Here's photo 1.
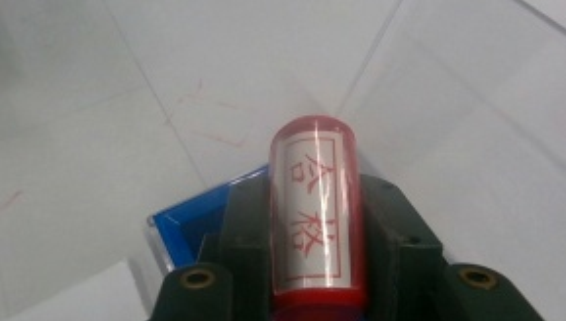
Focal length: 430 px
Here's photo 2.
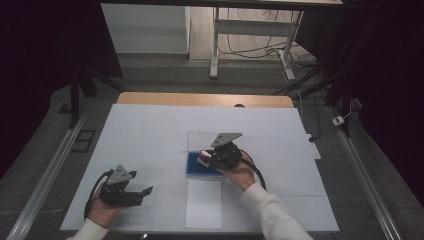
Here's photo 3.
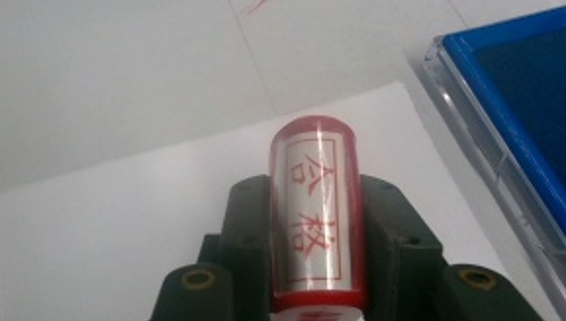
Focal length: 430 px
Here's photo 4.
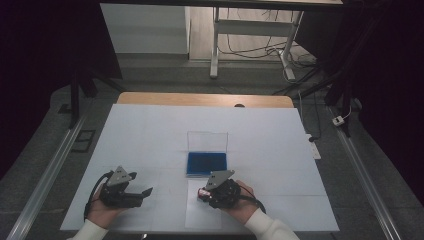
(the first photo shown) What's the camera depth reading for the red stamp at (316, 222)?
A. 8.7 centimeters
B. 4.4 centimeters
A.
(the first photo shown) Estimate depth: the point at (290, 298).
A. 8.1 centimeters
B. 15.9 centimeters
A.
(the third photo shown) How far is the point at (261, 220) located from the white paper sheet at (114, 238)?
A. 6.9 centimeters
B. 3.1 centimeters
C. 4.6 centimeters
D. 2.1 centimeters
A.
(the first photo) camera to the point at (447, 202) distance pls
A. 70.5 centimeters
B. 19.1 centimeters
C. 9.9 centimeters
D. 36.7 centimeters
B.
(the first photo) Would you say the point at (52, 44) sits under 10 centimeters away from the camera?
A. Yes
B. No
B.
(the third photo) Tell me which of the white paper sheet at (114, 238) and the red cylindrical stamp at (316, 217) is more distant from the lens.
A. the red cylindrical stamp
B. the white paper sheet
B.
